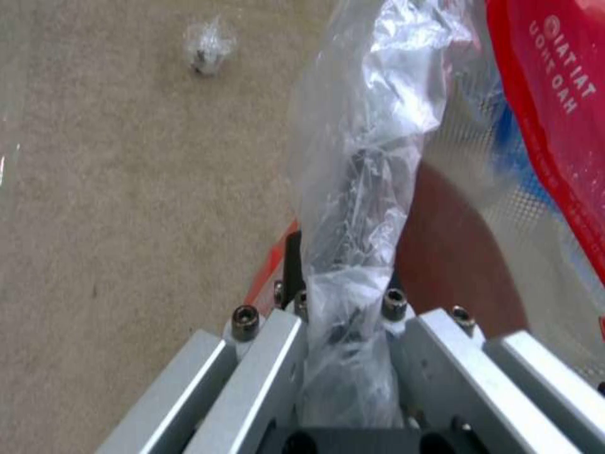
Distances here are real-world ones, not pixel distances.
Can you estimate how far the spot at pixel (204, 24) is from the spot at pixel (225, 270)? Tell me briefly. About 13.4in.
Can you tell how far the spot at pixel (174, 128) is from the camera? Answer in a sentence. The camera is 20.3in from the spot at pixel (174, 128).
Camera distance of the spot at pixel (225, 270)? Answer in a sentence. Its depth is about 18.3in.
